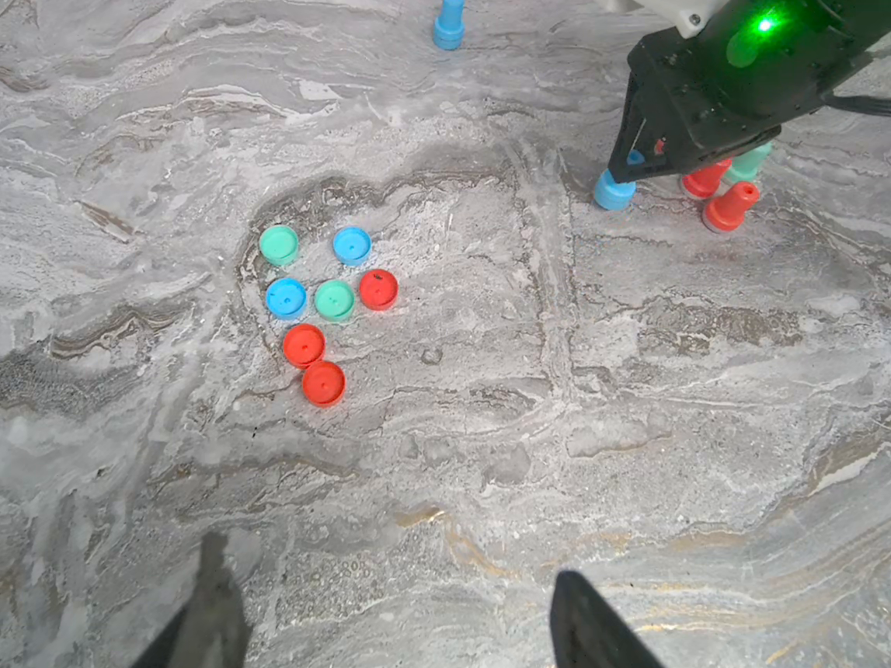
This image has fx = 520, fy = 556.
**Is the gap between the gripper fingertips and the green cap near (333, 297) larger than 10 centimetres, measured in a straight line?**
yes

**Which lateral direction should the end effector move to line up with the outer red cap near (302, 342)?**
left

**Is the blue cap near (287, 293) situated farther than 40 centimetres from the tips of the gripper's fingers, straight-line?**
no

